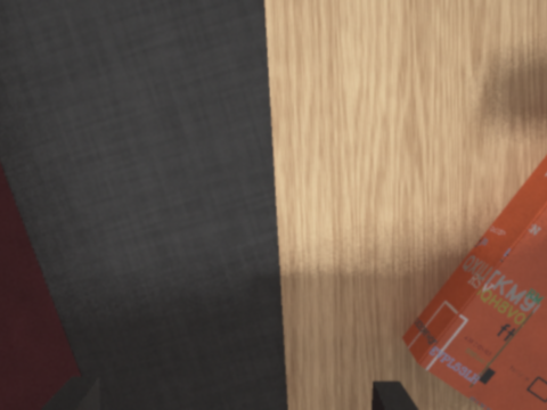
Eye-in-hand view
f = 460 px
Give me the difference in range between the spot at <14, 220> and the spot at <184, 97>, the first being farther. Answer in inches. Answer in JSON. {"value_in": 13.3}
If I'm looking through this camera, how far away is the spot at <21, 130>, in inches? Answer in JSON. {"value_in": 9.4}
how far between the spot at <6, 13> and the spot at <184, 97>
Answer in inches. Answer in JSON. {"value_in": 4.0}
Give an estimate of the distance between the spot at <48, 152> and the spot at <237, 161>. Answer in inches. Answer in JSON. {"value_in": 4.0}
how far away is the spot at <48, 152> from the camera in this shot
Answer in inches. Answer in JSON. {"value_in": 9.5}
